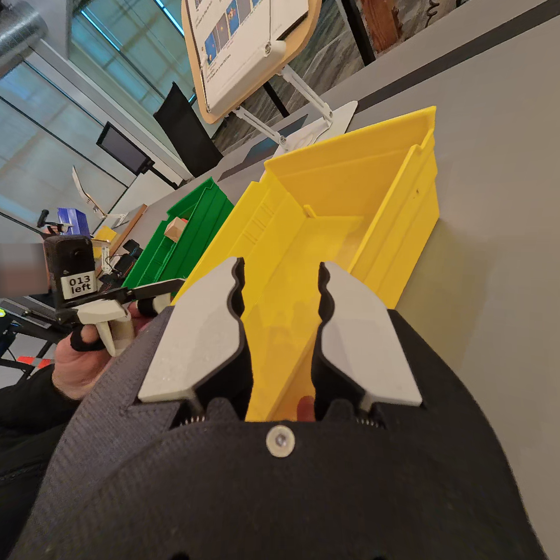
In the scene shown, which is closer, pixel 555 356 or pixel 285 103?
pixel 555 356

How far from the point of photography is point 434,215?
0.714ft

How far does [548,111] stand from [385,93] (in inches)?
10.79

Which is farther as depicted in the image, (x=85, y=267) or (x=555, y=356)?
(x=85, y=267)

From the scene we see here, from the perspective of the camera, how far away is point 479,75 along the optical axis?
0.294 meters

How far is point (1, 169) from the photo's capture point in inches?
142.94

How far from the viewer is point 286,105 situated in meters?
3.248

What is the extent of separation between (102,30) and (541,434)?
7.113m

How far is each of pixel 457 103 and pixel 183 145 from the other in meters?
1.632

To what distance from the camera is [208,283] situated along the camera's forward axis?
0.340ft

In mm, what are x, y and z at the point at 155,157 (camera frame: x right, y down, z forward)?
(-2630, -2581, 4957)

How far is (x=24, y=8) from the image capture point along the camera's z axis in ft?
10.352

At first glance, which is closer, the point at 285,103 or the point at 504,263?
the point at 504,263

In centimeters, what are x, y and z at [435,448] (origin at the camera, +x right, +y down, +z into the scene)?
(3.5, 3.7, 5.2)

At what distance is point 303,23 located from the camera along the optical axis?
30.4 centimetres

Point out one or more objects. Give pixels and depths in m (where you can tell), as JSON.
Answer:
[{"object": "board", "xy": [248, 45], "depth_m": 0.374}, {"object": "table", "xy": [484, 212], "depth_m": 0.208}, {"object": "yellow box", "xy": [348, 187], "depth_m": 0.272}, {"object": "green box", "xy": [194, 218], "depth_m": 0.450}, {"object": "wooden cube", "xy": [175, 231]}]

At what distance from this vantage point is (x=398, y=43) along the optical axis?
203.2 cm

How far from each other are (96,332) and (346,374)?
28.3 cm
